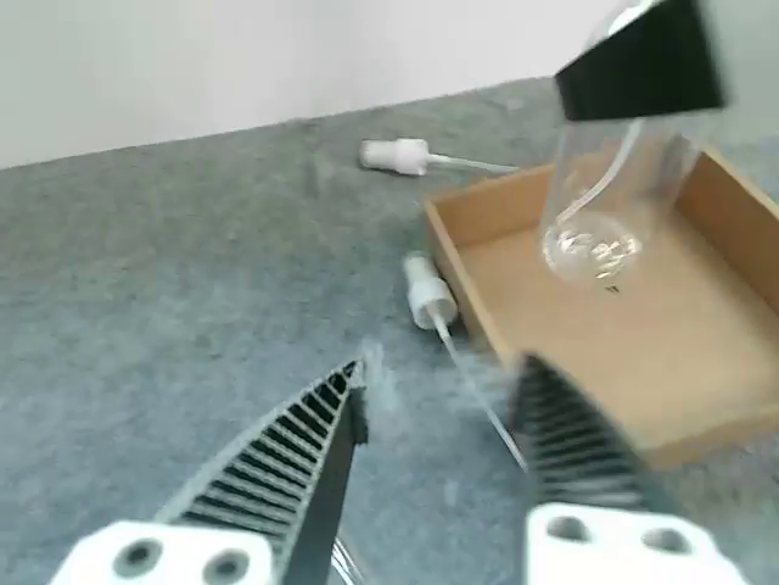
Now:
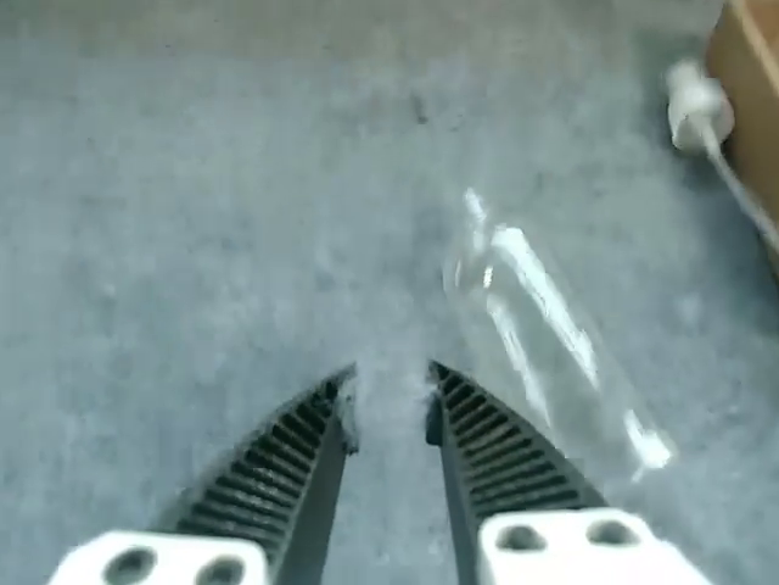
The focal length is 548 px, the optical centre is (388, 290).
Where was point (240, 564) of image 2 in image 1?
on the gripper
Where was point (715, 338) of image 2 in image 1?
[479, 509]
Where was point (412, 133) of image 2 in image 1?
[205, 388]
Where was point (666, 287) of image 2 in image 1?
[435, 473]
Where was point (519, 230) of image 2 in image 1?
hidden
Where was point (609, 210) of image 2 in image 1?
[380, 415]
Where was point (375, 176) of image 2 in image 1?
[179, 441]
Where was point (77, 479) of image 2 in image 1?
out of view
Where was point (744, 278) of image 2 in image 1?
[489, 447]
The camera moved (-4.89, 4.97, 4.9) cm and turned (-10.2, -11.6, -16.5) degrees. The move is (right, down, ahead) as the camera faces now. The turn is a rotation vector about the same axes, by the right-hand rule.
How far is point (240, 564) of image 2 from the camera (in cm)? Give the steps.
Same point in image 1: it moves with the camera, so can't triangulate
Estimated depth ≈ 7.3 cm
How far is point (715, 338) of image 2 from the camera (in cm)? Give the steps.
Same point in image 1: (479, 509)
Lens distortion: small
Corrected for the turn = (479, 509) rotated by (10.2, 11.6, 16.5) degrees = (535, 442)
Shift in x = 535 - 715 = -180 px
Pixels from centre = 535 - 388 = 147 px
Depth = (focal length × move right - pixels from centre × move ahead) / shift = (548 × (-4.89) - 147 × 4.9) / (-180) = (-2679.72 - 720.3) / (-180) = -3400.02 / (-180) = 18.9 cm
